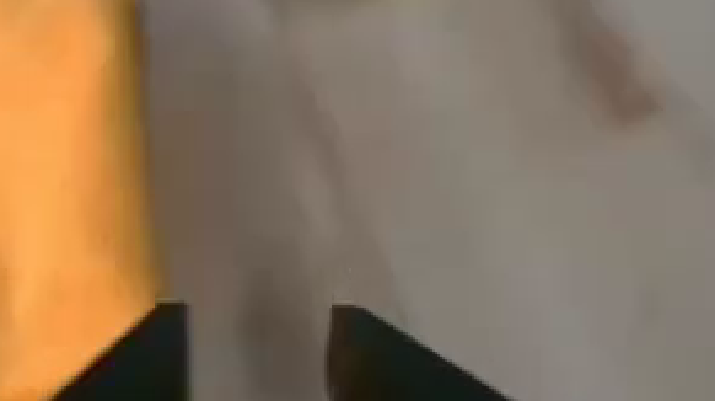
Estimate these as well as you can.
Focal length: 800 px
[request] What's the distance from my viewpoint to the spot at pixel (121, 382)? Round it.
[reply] 0.08 metres
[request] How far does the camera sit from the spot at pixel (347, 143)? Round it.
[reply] 0.21 metres
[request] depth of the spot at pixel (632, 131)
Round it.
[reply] 0.22 metres
